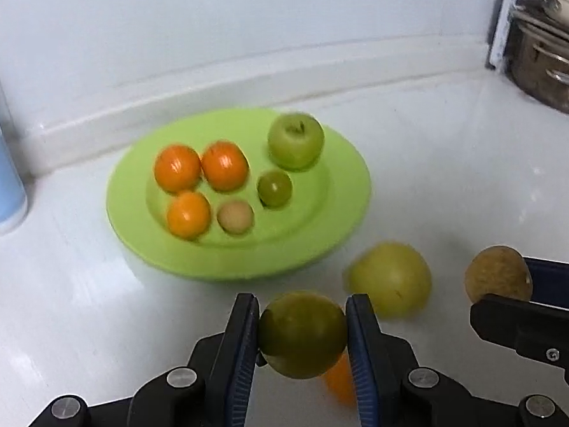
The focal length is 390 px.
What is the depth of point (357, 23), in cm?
46.0
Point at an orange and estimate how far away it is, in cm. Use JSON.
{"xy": [340, 378], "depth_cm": 18.9}
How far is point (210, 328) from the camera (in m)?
0.235
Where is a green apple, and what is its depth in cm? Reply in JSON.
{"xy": [295, 141], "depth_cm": 32.3}
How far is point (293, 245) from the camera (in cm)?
27.4
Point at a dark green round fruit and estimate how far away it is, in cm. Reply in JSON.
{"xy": [303, 334], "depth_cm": 10.6}
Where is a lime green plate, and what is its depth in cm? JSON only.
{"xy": [338, 212], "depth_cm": 29.9}
